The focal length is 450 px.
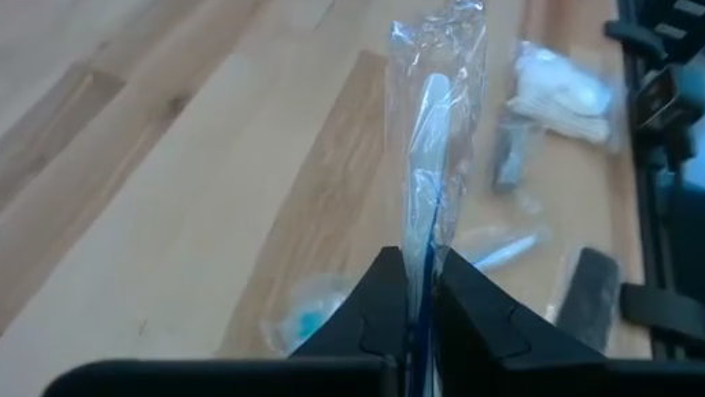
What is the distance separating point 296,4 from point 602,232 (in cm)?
30.0

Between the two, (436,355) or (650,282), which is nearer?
(436,355)

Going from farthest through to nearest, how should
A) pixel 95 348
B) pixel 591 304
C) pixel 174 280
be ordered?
1. pixel 591 304
2. pixel 174 280
3. pixel 95 348

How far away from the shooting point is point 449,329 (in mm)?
76

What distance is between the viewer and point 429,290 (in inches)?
3.43

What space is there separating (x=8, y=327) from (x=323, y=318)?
0.143 metres

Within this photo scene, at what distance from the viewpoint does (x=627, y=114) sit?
359 millimetres

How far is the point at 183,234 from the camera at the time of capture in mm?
250

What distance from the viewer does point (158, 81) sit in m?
0.308

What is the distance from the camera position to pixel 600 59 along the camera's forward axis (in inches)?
15.85

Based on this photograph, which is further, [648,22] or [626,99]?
[648,22]

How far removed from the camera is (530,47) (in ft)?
1.248

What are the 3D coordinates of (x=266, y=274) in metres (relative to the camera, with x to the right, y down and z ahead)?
(-0.046, 0.041, 0.244)

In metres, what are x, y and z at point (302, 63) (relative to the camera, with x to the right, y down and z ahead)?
(-0.038, -0.103, 0.338)

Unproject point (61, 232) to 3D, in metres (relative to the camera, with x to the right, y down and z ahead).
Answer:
(-0.152, 0.018, 0.241)

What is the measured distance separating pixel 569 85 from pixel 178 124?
11.45 inches

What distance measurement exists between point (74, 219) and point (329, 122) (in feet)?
0.526

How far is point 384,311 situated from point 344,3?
1.220ft

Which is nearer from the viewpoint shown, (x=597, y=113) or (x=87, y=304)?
(x=87, y=304)

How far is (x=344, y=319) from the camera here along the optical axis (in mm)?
68

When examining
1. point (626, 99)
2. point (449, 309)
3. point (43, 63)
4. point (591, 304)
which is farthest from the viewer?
point (626, 99)

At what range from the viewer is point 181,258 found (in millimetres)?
242

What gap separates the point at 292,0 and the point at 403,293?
0.361m
